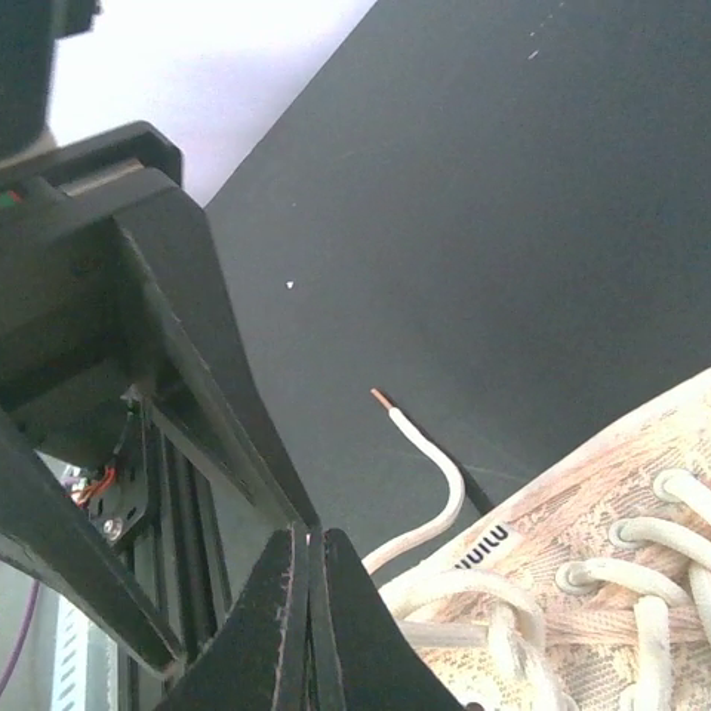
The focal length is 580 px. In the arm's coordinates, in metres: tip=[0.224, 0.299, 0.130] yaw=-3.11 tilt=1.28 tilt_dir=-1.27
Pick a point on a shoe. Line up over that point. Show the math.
Shoe: pixel (612, 591)
Where the gripper would land: (484, 634)
Error right in the picture ≈ 0.025 m
Error up in the picture ≈ 0.006 m
Picture right, in the arm's axes = (cos(yaw), sin(yaw)) = (cos(-3.11), sin(-3.11)) = (-1.000, -0.032)
Picture up, in the arm's axes = (-sin(yaw), cos(yaw)) = (0.032, -1.000)
Move = error right × picture right + error up × picture up = 0.025 × (-1.000, -0.032) + 0.006 × (0.032, -1.000) = (-0.025, -0.007) m
Target = tip + move = (0.224, 0.299) + (-0.025, -0.007) = (0.199, 0.292) m
Distance to move = √((-0.025)² + (-0.007)²) = 0.026 m
Lined up already (within 0.02 m)? 0.026 ≥ 0.02, so no
